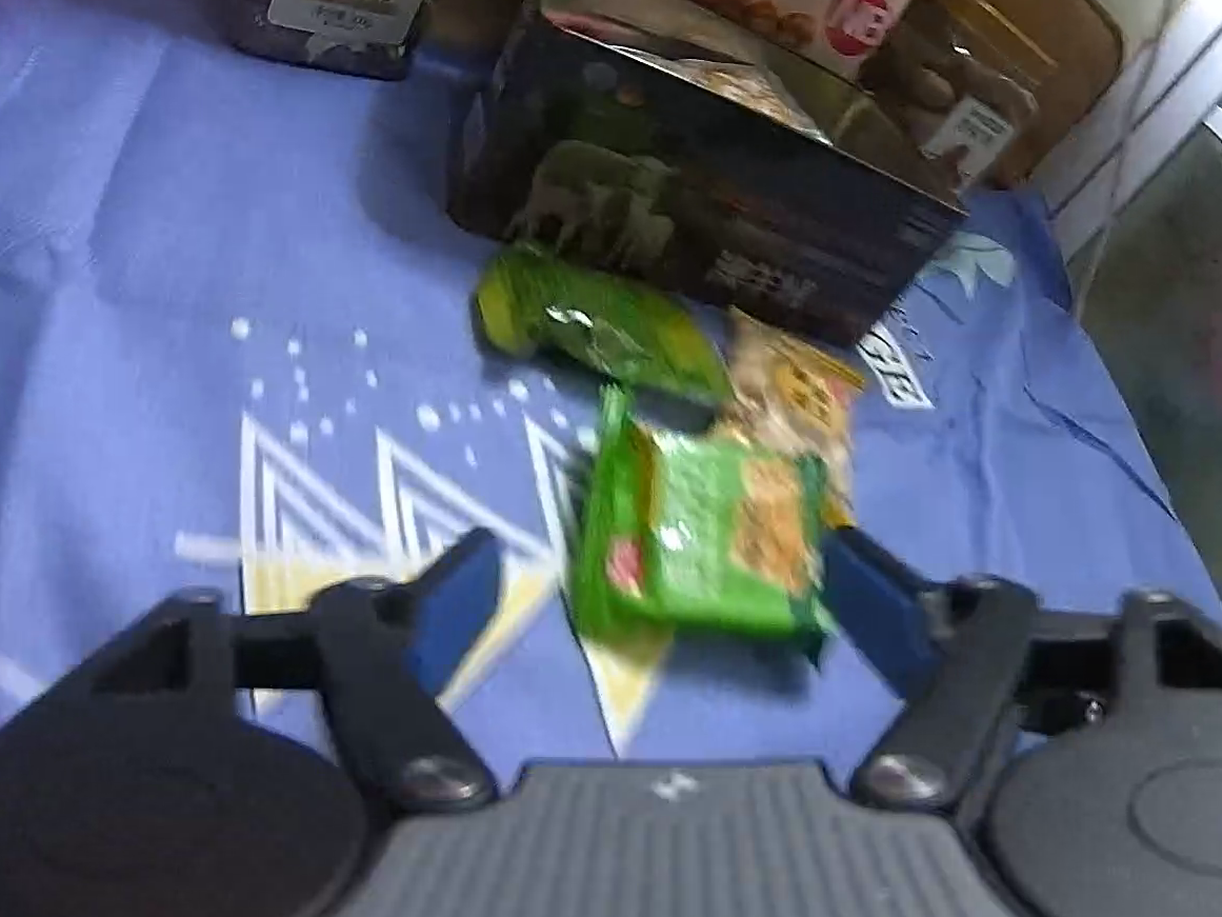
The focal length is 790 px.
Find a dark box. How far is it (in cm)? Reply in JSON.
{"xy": [598, 147], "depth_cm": 26.5}
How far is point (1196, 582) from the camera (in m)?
0.444
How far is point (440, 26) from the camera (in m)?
0.383
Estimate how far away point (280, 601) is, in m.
0.149
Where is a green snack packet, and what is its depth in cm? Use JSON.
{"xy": [534, 299], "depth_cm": 25.3}
